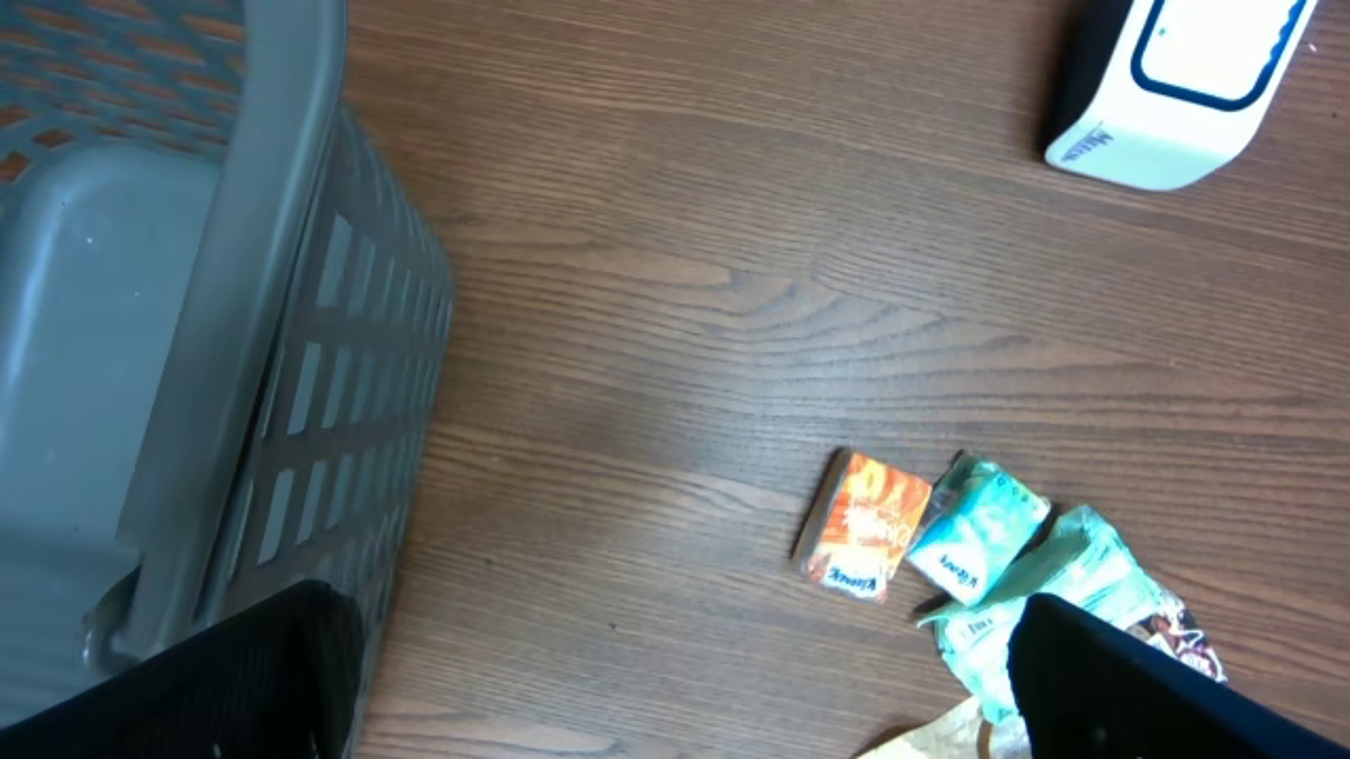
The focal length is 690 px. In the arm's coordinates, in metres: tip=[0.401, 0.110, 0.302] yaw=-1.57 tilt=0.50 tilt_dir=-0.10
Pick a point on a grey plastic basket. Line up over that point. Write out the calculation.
Grey plastic basket: at (226, 298)
Going straight down, the gripper lands at: (644, 461)
Gap right in the image ≈ -0.075 m
Gap up in the image ≈ 0.048 m
Image right, in the arm's axes = (cos(yaw), sin(yaw)) = (cos(-1.57), sin(-1.57)) = (0.001, -1.000)
Image up, in the arm's axes = (-sin(yaw), cos(yaw)) = (1.000, 0.001)
Move = gap right · image right + gap up · image up = -0.075 · (0.001, -1.000) + 0.048 · (1.000, 0.001) = (0.048, 0.075) m
Target = tip + move = (0.401, 0.110) + (0.048, 0.075) = (0.449, 0.185) m
Length of the move = √(0.048² + 0.075²) = 0.089 m
Lined up to begin with (within 0.02 m)? 0.089 ≥ 0.02, so no
